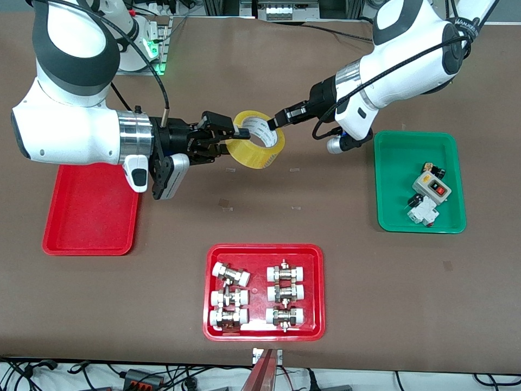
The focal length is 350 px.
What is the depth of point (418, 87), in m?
0.512
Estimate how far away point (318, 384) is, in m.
0.945
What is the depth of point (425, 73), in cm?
49.0
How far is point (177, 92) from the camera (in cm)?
124.5
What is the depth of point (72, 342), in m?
0.978
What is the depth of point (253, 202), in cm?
111.5
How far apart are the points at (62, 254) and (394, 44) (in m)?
1.033
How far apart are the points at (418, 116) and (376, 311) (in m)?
0.662
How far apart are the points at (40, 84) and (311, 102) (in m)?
0.416
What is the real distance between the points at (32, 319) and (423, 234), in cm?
115.9
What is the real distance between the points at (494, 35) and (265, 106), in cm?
90.5
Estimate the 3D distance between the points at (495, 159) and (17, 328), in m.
1.528
